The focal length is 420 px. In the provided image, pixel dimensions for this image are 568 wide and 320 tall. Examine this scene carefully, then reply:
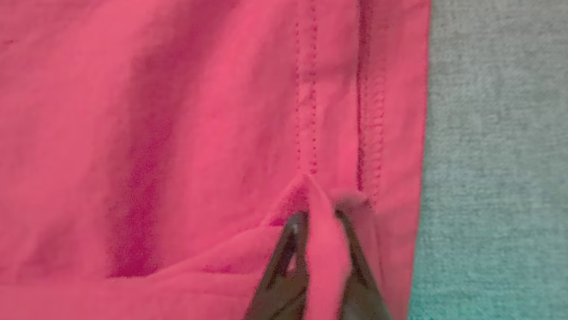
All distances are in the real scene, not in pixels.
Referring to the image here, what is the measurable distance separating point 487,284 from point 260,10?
0.103 m

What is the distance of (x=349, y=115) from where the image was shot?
0.124 m

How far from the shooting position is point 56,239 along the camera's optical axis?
121 millimetres

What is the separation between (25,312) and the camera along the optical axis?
0.111m

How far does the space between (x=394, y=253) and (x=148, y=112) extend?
0.270 ft

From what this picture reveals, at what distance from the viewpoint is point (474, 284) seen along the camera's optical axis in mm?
106

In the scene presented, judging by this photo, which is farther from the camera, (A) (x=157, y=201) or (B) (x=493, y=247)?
(A) (x=157, y=201)

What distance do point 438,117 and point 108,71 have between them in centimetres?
9.8

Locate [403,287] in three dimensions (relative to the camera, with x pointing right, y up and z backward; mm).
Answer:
(32, -34, -108)

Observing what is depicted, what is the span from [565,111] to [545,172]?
0.060 feet

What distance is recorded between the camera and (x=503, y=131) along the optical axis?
0.375 ft

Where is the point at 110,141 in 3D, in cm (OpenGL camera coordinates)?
(-4.8, 0.5, -12.2)

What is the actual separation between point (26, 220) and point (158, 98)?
52 mm

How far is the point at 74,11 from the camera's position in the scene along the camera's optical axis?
150 millimetres

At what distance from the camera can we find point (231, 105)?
12.9cm

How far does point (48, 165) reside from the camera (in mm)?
130

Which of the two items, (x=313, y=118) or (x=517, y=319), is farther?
(x=313, y=118)

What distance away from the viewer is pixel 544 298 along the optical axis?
101 mm

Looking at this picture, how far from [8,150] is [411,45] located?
0.129m

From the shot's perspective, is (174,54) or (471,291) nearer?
(471,291)

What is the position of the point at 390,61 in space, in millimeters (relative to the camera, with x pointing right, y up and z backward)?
(32, 30, -128)
